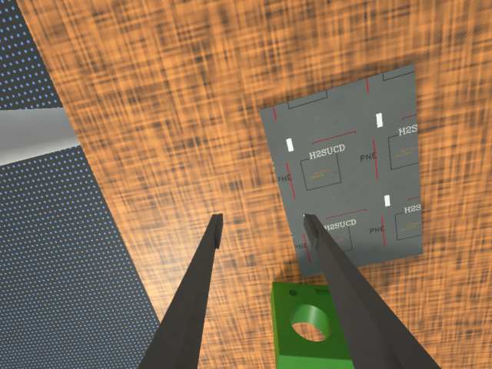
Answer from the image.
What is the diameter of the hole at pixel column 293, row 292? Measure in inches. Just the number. 0.4
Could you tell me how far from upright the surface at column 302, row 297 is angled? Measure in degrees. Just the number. 0
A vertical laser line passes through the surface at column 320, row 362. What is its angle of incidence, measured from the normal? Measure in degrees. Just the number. 1
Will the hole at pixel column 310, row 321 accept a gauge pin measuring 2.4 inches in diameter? no
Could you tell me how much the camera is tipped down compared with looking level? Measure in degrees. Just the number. 70
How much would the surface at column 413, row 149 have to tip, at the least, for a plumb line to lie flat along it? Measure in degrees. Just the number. 90
